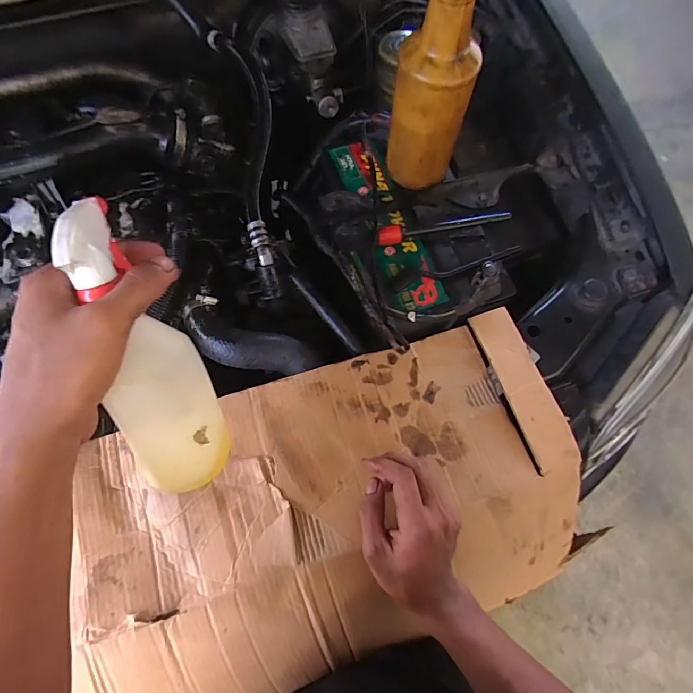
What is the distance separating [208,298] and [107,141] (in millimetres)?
306

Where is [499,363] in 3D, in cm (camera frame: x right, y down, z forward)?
(18.0, 2.0, 48.1)

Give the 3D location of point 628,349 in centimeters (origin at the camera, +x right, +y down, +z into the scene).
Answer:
(35.6, 0.4, 51.8)

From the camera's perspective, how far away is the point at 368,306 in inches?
18.79

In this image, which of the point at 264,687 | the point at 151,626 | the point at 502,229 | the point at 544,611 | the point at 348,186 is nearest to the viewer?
the point at 151,626

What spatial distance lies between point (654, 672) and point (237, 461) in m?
1.859

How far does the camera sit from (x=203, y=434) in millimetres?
308

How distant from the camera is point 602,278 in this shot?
512 mm

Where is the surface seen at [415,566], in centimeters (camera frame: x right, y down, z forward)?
(6.2, 19.7, 36.7)

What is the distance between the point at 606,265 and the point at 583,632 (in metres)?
1.511

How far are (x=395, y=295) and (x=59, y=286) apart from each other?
343mm

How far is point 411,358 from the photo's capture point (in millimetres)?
489

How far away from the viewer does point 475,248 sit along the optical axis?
52.8 cm

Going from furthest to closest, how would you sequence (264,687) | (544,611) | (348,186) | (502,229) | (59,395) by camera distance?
(544,611) → (502,229) → (348,186) → (264,687) → (59,395)

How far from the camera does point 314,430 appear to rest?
45.8cm

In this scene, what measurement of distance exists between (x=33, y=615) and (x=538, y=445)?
0.457m

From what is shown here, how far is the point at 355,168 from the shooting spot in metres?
0.574

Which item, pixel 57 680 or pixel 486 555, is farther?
pixel 486 555

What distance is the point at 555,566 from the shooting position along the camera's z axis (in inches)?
21.78

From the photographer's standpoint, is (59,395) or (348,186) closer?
(59,395)

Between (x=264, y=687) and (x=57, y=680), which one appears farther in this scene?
(x=264, y=687)

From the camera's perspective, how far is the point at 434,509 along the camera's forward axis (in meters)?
0.382

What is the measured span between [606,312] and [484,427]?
0.218 m
